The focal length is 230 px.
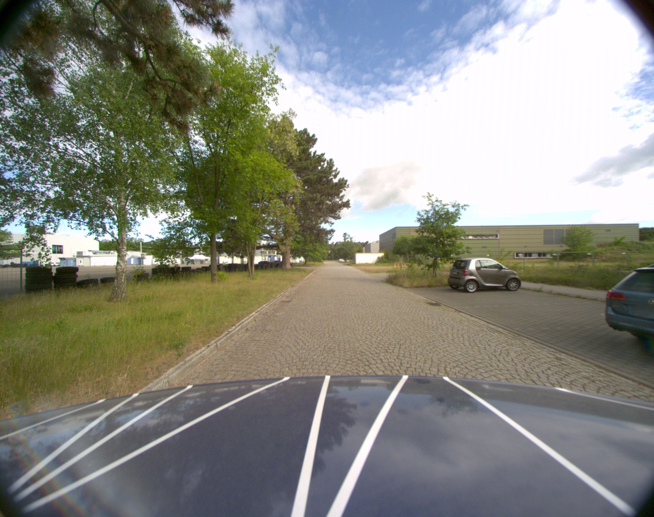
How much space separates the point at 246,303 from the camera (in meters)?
7.41

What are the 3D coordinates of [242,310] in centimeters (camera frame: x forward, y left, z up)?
(677, 254, -144)

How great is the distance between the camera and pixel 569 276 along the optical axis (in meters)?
11.4

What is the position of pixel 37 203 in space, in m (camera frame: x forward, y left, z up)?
(6.29, 7.96, 1.57)

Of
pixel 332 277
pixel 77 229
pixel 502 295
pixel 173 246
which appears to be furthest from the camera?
pixel 332 277

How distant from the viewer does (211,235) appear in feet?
35.7

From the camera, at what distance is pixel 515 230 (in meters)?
64.7

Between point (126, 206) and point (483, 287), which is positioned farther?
point (483, 287)

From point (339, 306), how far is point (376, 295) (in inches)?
119

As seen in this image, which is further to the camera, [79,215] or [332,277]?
[332,277]

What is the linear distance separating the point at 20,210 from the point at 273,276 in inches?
515

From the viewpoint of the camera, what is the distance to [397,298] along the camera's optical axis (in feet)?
32.7

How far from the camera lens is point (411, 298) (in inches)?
406

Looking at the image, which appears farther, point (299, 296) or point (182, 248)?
point (182, 248)

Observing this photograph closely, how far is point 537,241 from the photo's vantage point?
212 ft

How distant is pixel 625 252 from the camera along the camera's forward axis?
152ft

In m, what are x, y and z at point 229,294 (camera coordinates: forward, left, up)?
(9.05, 3.90, -1.32)

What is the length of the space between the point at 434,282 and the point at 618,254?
201 feet

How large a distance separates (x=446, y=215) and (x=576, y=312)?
828 centimetres

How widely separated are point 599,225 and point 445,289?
8761cm

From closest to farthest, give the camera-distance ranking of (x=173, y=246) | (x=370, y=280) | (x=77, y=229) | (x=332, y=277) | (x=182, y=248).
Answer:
1. (x=77, y=229)
2. (x=182, y=248)
3. (x=173, y=246)
4. (x=370, y=280)
5. (x=332, y=277)

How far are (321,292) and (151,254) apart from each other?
9917 millimetres

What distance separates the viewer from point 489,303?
337 inches
